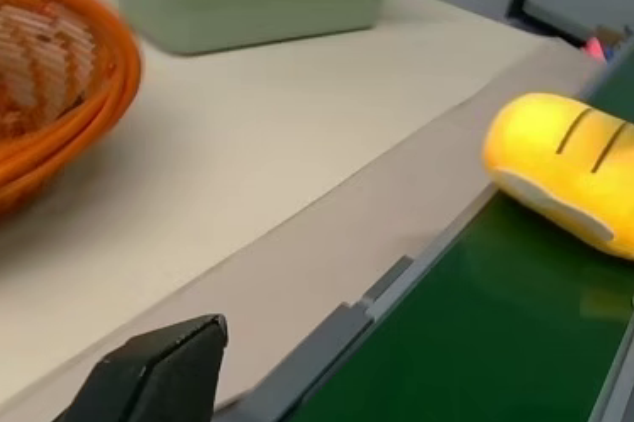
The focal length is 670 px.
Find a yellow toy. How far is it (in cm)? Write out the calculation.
Location: (587, 168)
Opposite edges: (566, 230), (630, 124)
Span in the image = sqrt((630 - 566)^2 + (230 - 124)^2) = 124 px
True span ≈ 5.0 cm
Depth = focal length * true span / span in the image = 670 * 5.0 / 124 = 27.0 cm
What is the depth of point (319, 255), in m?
0.37
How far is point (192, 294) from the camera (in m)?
0.33
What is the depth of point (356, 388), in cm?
20.6
